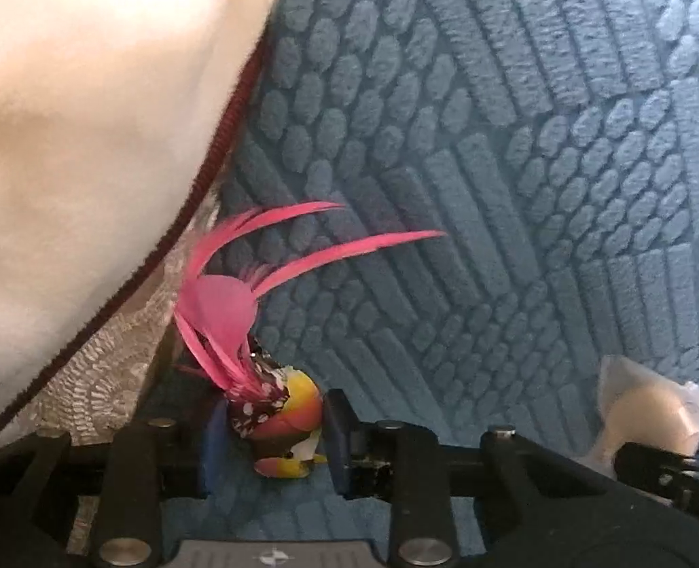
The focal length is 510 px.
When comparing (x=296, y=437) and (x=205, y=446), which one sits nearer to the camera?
(x=205, y=446)

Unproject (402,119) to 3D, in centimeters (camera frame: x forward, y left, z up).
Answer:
(11.5, -1.3, 3.9)

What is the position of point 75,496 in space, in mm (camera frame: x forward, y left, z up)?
(84, 53, -42)

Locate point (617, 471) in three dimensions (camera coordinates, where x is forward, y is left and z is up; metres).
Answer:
(0.172, -0.109, -0.072)

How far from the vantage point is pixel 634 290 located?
0.137m

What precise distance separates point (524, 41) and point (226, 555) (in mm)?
116

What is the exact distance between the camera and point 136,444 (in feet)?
0.285

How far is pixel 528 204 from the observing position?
12.6 centimetres

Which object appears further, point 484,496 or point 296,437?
point 296,437

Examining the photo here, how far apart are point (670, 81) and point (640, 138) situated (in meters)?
0.018

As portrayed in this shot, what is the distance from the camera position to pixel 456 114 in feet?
0.374

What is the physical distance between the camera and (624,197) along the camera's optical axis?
0.399 ft

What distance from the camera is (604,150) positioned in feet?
0.378

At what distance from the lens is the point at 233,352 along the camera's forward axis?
14.5cm

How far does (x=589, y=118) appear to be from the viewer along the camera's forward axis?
111mm

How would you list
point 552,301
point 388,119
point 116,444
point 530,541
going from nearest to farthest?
point 530,541 → point 116,444 → point 388,119 → point 552,301

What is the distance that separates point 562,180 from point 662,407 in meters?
0.101

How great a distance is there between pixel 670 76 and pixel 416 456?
10.7 centimetres

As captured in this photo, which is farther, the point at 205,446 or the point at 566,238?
the point at 566,238

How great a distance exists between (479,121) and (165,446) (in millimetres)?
101

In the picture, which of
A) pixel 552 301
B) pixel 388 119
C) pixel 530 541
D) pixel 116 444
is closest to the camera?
pixel 530 541

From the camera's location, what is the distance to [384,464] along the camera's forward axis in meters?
0.104

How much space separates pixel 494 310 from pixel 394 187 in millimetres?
49
